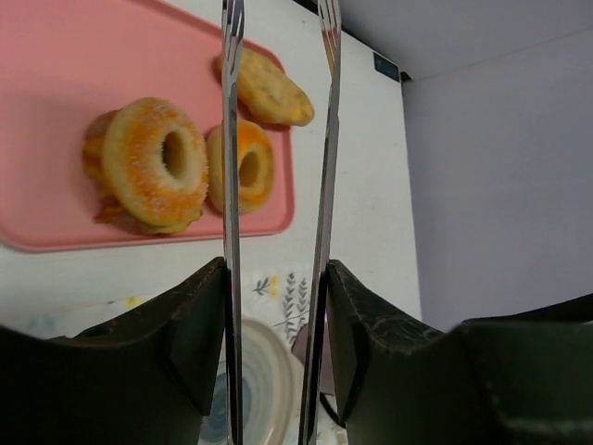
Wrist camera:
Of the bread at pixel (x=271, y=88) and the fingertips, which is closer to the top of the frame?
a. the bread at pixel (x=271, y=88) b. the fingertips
a. the bread at pixel (x=271, y=88)
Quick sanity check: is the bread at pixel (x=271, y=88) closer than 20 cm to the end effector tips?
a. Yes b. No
b. No
